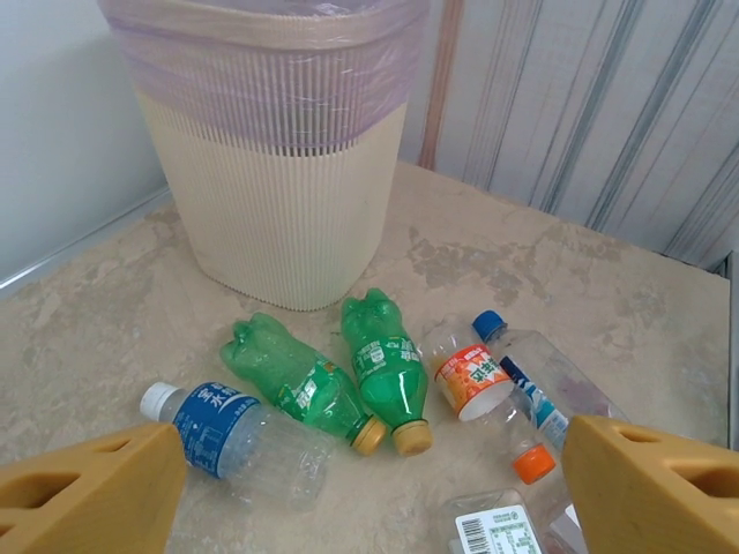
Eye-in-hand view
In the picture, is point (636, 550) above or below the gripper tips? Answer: below
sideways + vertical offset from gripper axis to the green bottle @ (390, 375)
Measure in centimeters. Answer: right: 1.9, then down: 17.4
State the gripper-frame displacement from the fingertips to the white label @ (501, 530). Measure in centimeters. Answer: right: 9.4, then down: 22.6, then forward: 13.3
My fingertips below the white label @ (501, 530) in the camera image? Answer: no
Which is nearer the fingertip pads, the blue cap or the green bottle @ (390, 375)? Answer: green bottle
